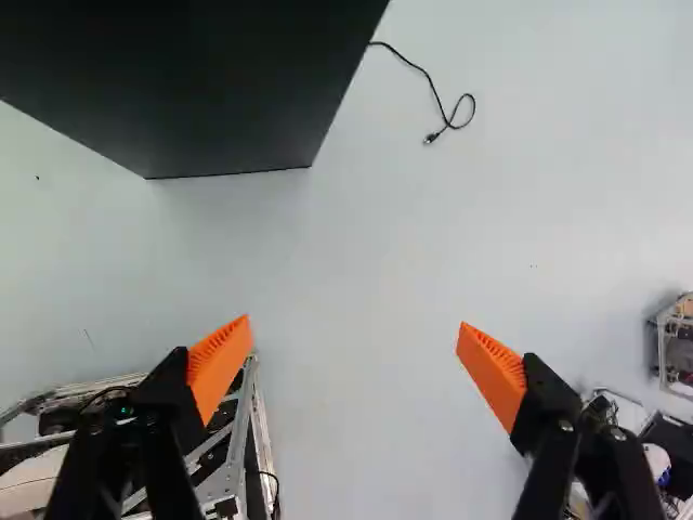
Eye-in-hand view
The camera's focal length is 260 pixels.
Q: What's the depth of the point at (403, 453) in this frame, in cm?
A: 103.3 centimeters.
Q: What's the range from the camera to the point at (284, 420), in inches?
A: 34.5 inches.
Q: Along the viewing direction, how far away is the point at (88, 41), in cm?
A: 24.2 centimeters.
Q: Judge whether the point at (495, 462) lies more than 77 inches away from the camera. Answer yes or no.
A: No.
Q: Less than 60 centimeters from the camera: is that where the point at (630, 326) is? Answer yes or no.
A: No.
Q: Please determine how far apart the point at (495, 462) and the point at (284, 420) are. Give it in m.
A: 1.012 meters.
